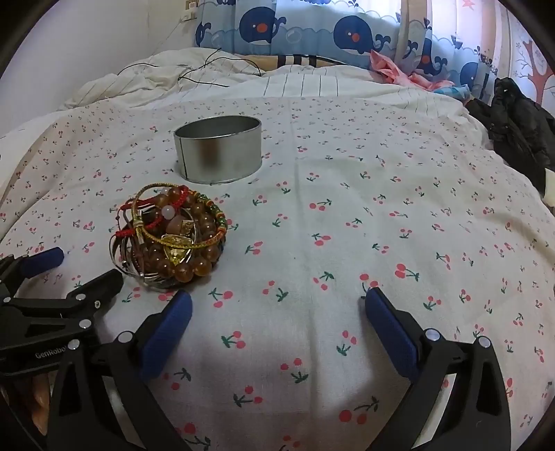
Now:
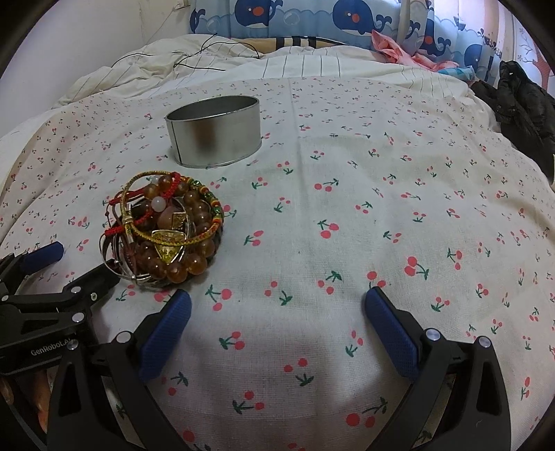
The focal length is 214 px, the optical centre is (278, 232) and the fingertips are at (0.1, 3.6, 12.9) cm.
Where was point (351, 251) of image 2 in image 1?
[344, 260]
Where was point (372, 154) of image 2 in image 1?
[363, 177]
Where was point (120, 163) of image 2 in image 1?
[126, 173]
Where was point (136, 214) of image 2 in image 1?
[145, 220]
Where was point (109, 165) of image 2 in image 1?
[115, 174]
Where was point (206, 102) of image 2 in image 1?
[211, 121]
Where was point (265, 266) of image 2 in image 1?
[264, 272]
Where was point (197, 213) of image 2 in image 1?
[203, 223]
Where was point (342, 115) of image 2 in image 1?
[338, 137]
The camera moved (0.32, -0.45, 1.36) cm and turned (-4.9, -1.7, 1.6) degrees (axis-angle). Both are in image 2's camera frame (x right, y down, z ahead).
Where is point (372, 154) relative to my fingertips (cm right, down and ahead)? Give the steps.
Same point in image 1: (363, 177)
Lens distortion: too large to triangulate
Estimated depth: about 17.9 cm
Right of the camera: about 8.9 cm
Down from the camera: about -7.4 cm
Offset = (right, down, depth) - fingertips = (8.9, -7.4, 17.9) - (0.1, 3.6, 12.9) = (8.8, -11.0, 5.0) cm
Is that point where the fingertips would close? no
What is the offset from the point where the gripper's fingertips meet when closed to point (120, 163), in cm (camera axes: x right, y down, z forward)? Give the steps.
Same point in image 1: (126, 173)
Lens distortion: too large to triangulate
Estimated depth: about 20.2 cm
Right of the camera: about -19.7 cm
Down from the camera: about -8.6 cm
Offset = (right, down, depth) - fingertips = (-19.7, -8.6, 20.2) - (0.1, 3.6, 12.9) = (-19.8, -12.2, 7.3) cm
Is that point where the fingertips would close? no
